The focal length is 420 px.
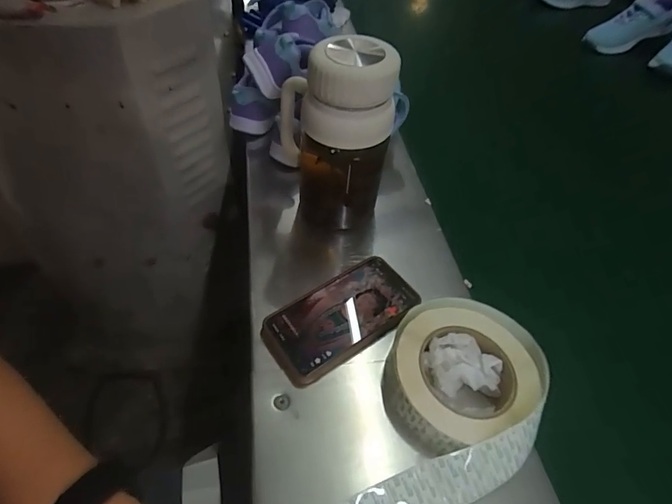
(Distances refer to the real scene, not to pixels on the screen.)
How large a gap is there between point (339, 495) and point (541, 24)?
118.2 cm

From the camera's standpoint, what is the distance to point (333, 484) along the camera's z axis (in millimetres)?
349

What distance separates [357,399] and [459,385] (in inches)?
3.58

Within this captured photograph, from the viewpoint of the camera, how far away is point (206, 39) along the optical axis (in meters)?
0.55

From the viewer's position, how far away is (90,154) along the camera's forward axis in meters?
0.61

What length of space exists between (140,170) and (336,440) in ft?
1.69

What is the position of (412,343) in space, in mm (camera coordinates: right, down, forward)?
(66, 80, 396)

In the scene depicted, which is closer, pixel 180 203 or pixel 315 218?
pixel 315 218

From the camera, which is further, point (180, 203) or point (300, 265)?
point (180, 203)

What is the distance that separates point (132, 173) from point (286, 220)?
278 mm

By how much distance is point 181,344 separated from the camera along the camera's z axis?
1.09 meters

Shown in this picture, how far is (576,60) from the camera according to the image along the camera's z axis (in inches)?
34.76

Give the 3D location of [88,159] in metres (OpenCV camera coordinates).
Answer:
(-0.394, -0.148, 0.611)

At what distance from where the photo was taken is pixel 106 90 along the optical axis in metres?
0.51

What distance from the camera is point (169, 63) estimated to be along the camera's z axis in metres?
0.55

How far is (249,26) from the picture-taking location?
829mm

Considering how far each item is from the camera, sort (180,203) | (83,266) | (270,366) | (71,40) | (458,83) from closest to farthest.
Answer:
(270,366) → (71,40) → (180,203) → (83,266) → (458,83)

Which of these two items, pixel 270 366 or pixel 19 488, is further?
pixel 270 366

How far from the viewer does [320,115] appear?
0.40 metres

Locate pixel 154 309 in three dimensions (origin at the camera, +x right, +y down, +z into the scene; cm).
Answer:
(-41.6, 12.6, 92.4)

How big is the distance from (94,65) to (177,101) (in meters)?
0.12

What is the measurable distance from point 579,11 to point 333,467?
1.21 m

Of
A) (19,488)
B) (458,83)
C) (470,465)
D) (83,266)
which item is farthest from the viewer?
(458,83)
